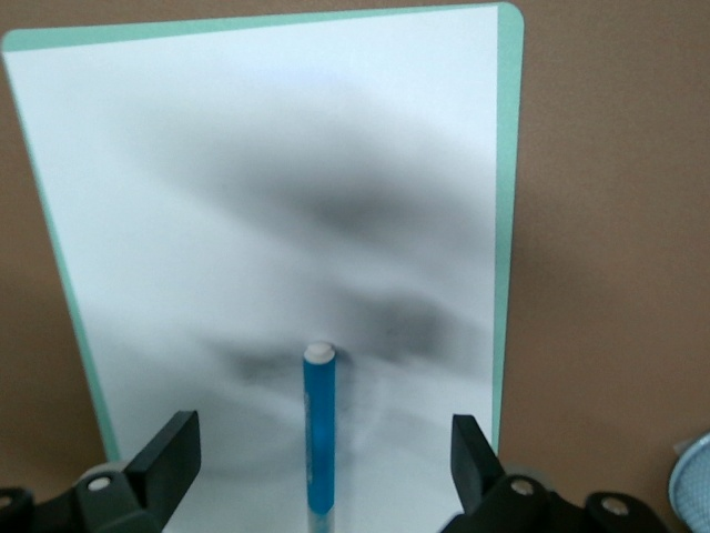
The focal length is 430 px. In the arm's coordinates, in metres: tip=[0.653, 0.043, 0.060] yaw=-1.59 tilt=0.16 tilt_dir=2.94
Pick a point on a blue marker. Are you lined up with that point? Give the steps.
Blue marker: at (318, 358)
Where the gripper would land: (338, 356)
Error right in the image ≈ -0.010 m
Error up in the image ≈ 0.002 m
Image right, in the arm's axes = (cos(yaw), sin(yaw)) = (cos(-1.59), sin(-1.59)) = (-0.019, -1.000)
Image up, in the arm's axes = (-sin(yaw), cos(yaw)) = (1.000, -0.019)
Move = error right × image right + error up × image up = -0.010 × (-0.019, -1.000) + 0.002 × (1.000, -0.019) = (0.002, 0.010) m
Goal = tip + move = (0.653, 0.043) + (0.002, 0.010) = (0.655, 0.053) m
Distance to move = √(0.002² + 0.010²) = 0.010 m
Lined up (within 0.02 m)? 0.010 < 0.02, so yes
